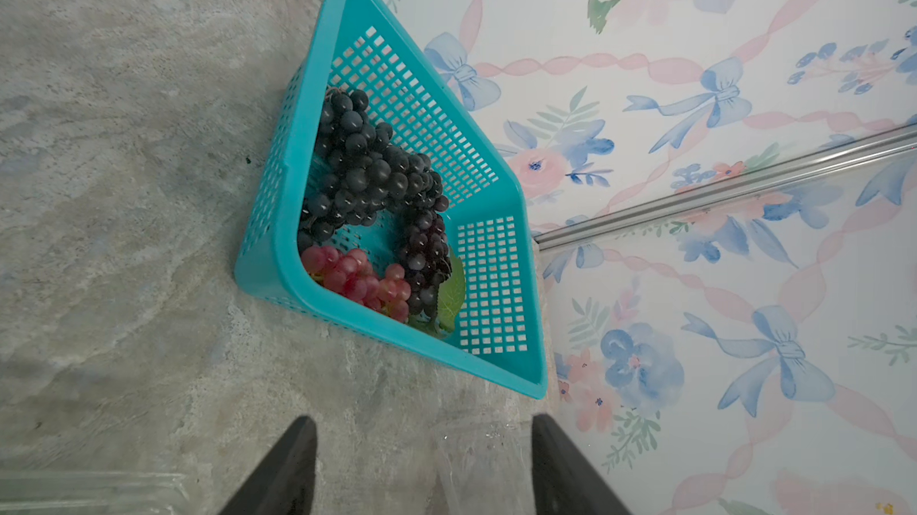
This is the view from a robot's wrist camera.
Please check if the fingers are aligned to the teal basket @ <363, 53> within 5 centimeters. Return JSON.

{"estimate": false}

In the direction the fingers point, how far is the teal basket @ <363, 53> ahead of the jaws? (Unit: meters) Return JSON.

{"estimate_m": 0.310}

